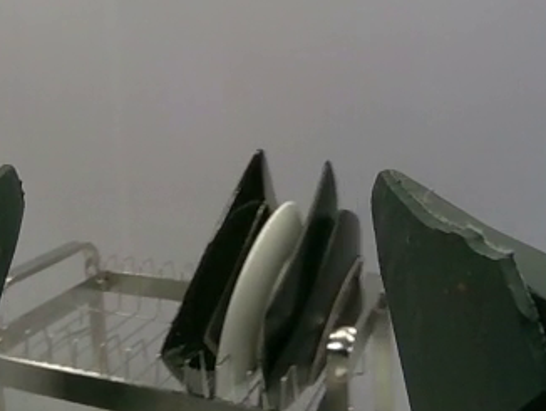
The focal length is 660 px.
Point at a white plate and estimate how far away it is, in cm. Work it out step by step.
Position in the image: (273, 250)
Opposite edges: (222, 397), (287, 201)
Size in pixels = √((287 - 222)² + (397 - 201)²) = 206 px
Physical size ≈ 18.0 cm
Depth = focal length · physical size / size in pixels = 660 · 18.0 / 206 = 57.7 cm
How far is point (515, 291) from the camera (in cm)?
8.0
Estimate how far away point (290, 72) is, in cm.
86.1
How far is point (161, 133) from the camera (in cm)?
94.3
